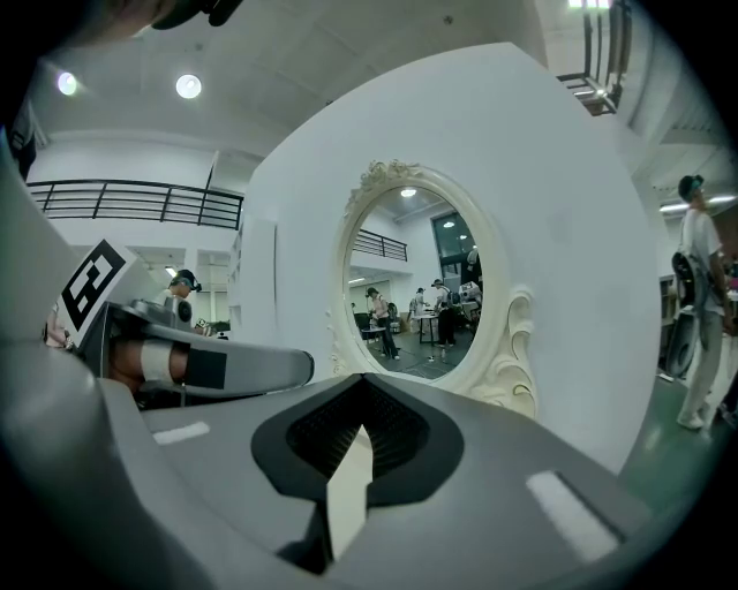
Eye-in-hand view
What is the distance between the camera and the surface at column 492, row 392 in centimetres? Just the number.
27.6
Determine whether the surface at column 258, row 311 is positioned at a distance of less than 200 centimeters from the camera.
yes
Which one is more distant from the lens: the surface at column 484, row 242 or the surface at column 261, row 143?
surface at column 261, row 143
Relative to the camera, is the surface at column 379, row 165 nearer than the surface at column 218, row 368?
no
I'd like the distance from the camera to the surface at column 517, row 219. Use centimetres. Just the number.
28.4
